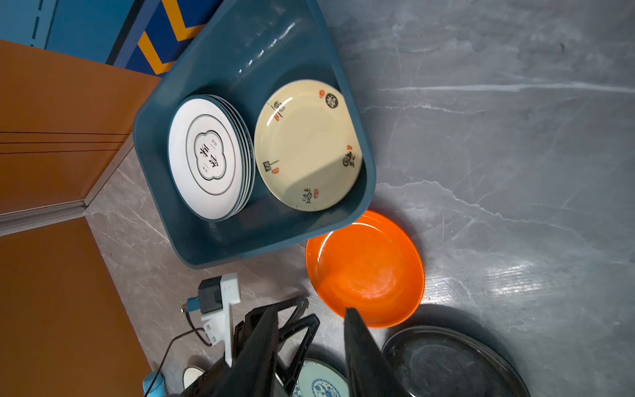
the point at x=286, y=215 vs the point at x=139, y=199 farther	The point at x=139, y=199.
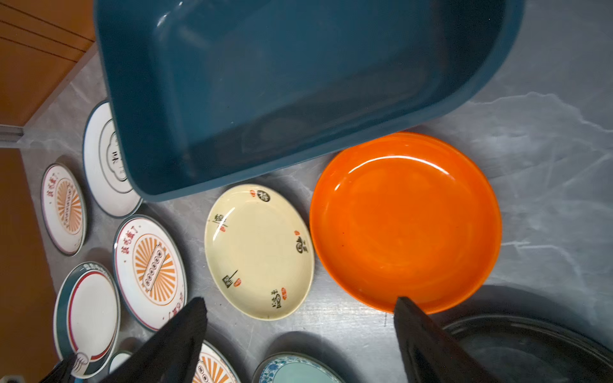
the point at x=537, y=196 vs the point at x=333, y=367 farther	The point at x=333, y=367.
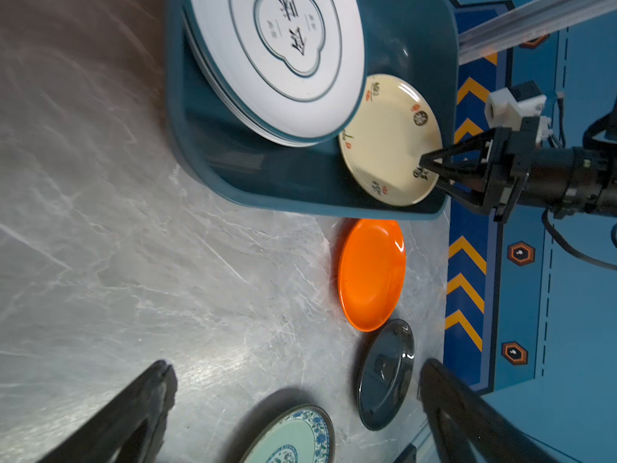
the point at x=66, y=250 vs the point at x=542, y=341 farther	The point at x=542, y=341.
